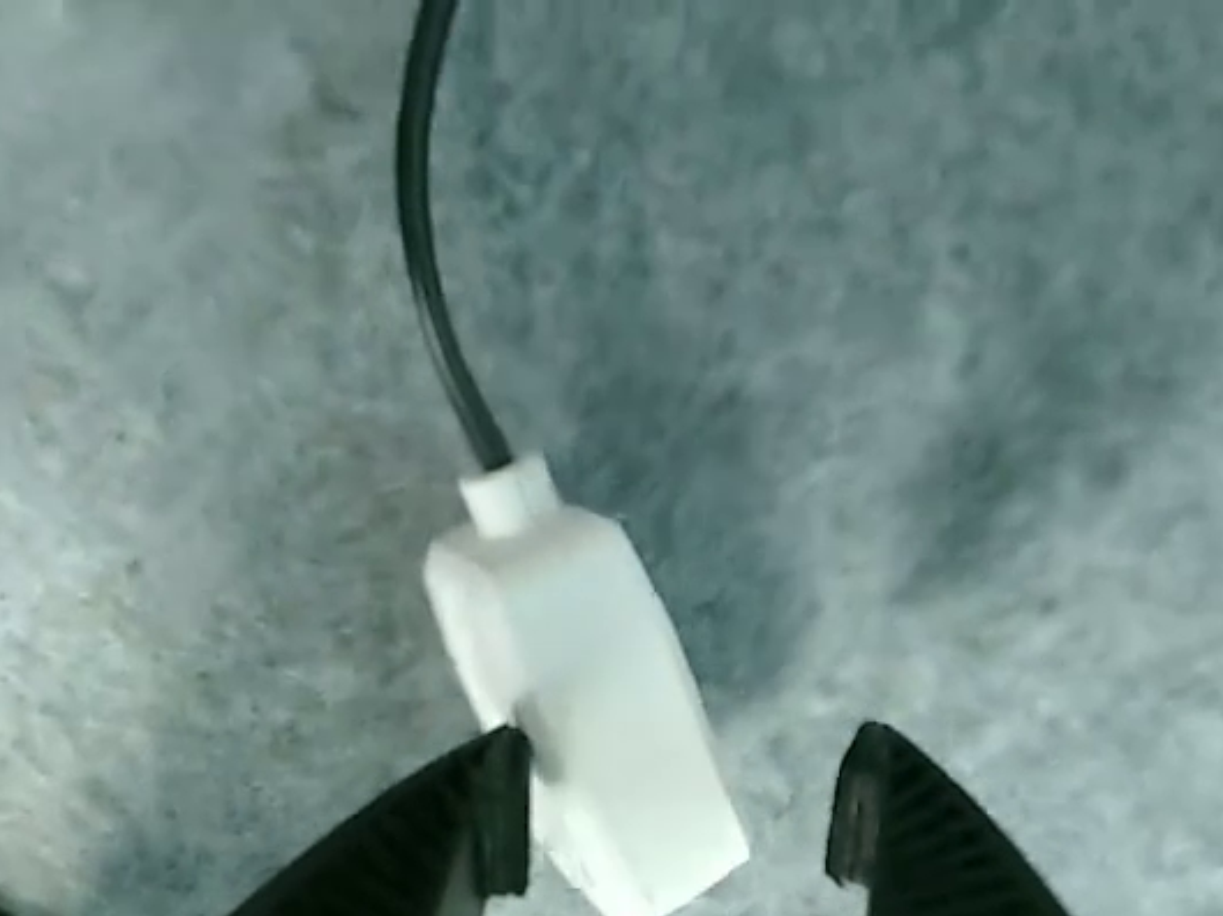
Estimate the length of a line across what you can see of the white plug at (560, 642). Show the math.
Actual size ≈ 5.7 cm
Endpoints: (485, 478), (681, 904)
Size in the image = sqrt((681 - 485)^2 + (904 - 478)^2) = 469 px
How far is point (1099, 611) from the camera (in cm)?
14.0
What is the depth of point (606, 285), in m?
0.124
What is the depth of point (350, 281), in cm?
12.3
